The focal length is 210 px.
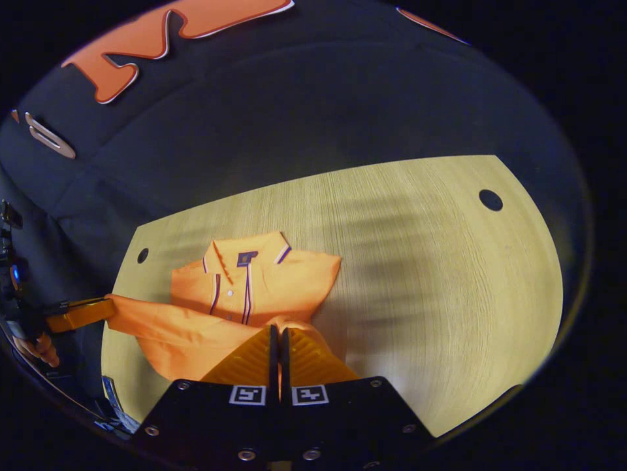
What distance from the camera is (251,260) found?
0.339 m

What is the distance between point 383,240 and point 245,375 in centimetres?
28.0

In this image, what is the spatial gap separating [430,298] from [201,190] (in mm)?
517

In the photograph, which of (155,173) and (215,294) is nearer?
(215,294)

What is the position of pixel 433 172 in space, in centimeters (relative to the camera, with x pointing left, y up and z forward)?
(-25.4, 14.5, 36.6)

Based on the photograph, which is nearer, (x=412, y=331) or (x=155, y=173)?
(x=412, y=331)

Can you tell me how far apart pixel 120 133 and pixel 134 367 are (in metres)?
0.560

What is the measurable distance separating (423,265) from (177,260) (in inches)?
18.55

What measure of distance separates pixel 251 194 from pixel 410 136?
1.217 ft

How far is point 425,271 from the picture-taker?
0.263 meters

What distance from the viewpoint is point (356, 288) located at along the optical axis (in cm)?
27.5

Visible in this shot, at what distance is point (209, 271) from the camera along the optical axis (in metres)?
0.338

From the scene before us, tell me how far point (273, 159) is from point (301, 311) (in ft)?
1.019

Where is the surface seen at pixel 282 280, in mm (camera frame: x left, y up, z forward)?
(44, -74, 300)

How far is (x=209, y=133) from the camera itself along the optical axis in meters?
0.294

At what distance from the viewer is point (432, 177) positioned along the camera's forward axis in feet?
1.183

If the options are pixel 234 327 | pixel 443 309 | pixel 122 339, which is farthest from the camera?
pixel 122 339

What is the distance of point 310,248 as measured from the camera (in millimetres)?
335

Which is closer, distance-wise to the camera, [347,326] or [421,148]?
[347,326]

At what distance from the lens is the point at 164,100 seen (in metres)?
0.200

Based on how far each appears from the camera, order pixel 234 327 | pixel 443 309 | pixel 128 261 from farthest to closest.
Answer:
pixel 128 261
pixel 443 309
pixel 234 327

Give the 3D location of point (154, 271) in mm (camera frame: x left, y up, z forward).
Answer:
(375, -97, 391)

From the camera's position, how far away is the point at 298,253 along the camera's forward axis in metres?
0.329
